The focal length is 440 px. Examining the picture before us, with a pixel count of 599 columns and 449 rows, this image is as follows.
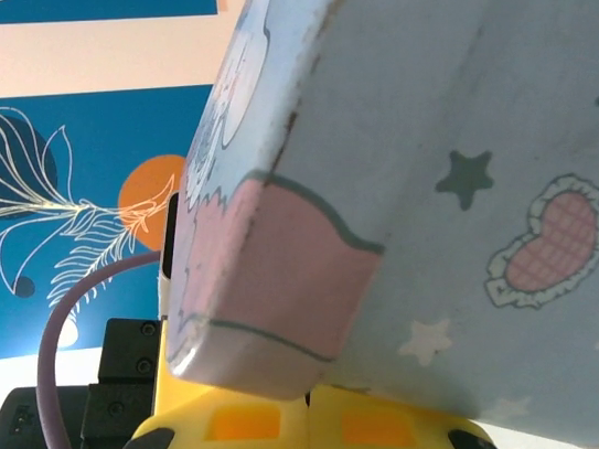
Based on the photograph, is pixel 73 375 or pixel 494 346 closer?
pixel 494 346

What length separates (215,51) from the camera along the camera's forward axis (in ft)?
2.28

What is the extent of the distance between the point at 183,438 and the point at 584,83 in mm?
69

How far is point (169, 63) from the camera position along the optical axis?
27.11 inches

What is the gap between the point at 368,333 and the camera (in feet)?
0.20

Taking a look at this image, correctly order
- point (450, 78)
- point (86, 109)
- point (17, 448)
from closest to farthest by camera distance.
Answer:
point (450, 78), point (17, 448), point (86, 109)

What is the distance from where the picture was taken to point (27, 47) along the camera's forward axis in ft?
2.17

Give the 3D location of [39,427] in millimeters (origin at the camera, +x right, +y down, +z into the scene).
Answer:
(-123, 96, 204)

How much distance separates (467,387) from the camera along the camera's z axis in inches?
2.56

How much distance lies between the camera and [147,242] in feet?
2.33

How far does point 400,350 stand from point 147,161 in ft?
2.29

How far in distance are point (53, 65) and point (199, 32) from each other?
0.23 meters

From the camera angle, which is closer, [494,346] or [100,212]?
[494,346]

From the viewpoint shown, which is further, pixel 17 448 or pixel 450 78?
pixel 17 448

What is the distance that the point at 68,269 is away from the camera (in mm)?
701

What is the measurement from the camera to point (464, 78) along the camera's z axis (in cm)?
4.8

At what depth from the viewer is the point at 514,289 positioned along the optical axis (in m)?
0.06

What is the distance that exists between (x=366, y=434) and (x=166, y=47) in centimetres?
72.7

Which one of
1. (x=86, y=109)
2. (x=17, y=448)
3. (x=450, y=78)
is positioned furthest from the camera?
(x=86, y=109)

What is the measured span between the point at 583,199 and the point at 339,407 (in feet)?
0.15

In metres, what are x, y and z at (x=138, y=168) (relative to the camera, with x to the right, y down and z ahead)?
(-0.259, -0.091, 0.698)

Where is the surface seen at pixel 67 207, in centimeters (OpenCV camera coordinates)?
(-36.9, -2.6, 69.1)

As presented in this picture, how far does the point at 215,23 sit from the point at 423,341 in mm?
731
